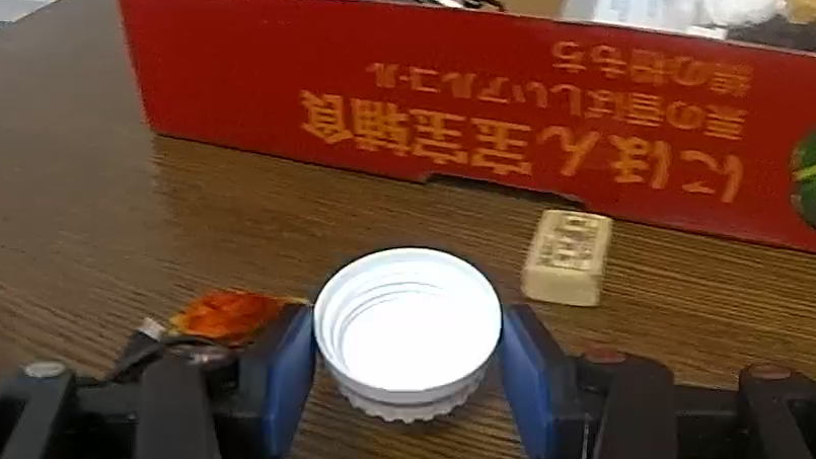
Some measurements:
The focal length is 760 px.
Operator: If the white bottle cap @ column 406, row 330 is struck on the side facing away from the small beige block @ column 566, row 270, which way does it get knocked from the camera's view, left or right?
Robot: right
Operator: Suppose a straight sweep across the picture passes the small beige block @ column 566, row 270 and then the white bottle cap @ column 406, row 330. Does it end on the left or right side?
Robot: left
